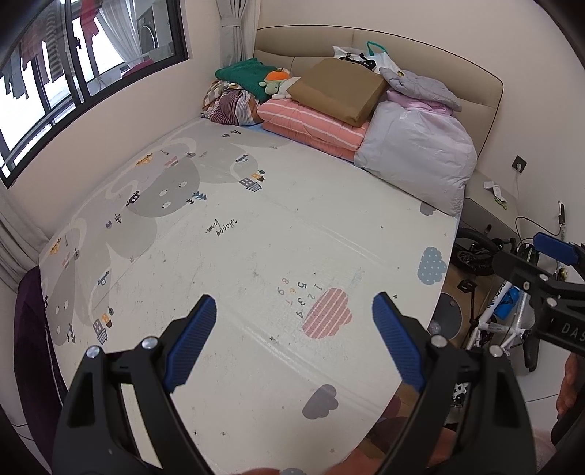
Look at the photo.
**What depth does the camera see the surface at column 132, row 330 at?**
The camera is 52.6 centimeters from the surface at column 132, row 330.

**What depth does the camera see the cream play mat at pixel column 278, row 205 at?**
The camera is 81.9 centimeters from the cream play mat at pixel column 278, row 205.

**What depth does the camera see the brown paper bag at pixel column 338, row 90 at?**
The camera is 83.1 centimeters from the brown paper bag at pixel column 338, row 90.

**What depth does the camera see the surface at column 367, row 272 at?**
The camera is 65.3 centimeters from the surface at column 367, row 272.

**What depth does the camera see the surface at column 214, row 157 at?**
The camera is 103.3 centimeters from the surface at column 214, row 157.

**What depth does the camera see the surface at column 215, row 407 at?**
The camera is 42.1 centimeters from the surface at column 215, row 407.

